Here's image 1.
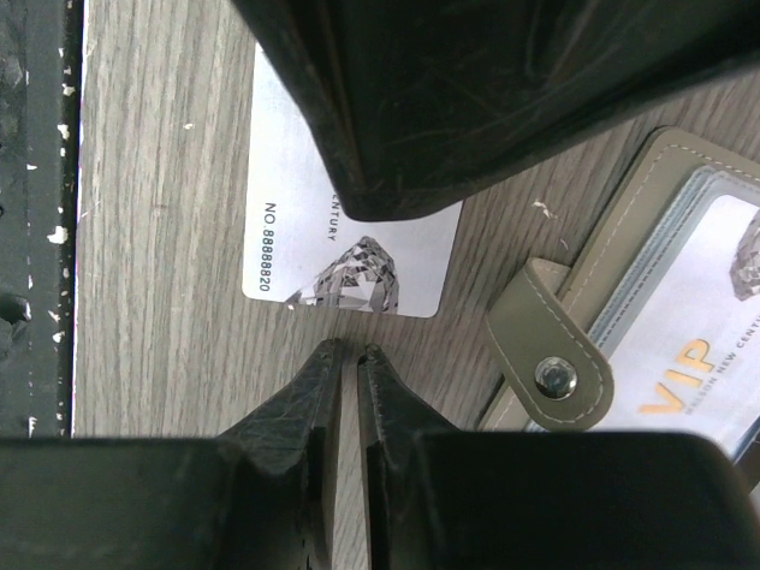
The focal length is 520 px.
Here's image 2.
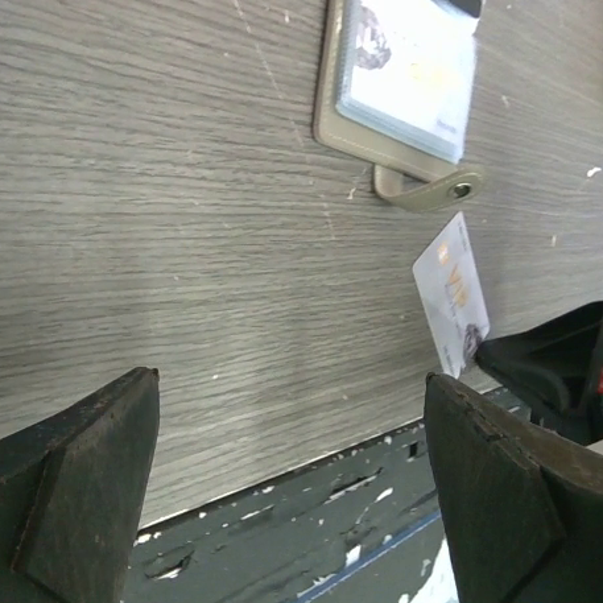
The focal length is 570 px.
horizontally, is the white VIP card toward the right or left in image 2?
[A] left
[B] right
[B]
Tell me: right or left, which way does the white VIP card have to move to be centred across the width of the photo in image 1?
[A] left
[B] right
[A]
